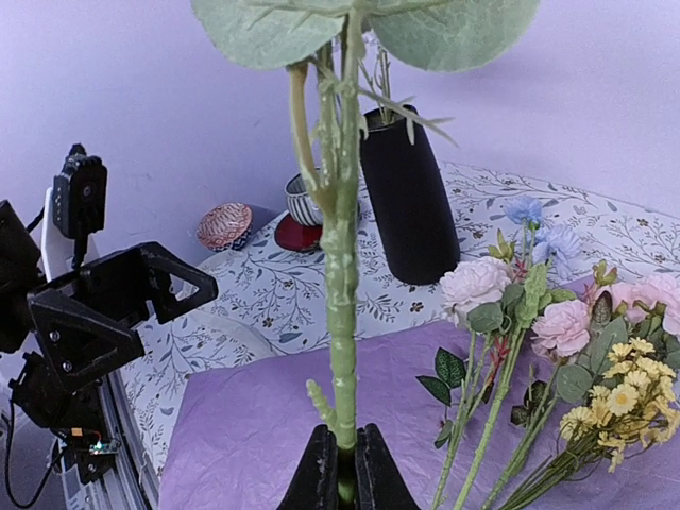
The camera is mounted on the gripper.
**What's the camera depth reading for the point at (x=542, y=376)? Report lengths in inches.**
11.9 in.

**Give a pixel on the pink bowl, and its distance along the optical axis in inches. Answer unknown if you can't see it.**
(x=225, y=225), 26.7 in

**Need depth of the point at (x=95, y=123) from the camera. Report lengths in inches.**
19.6 in.

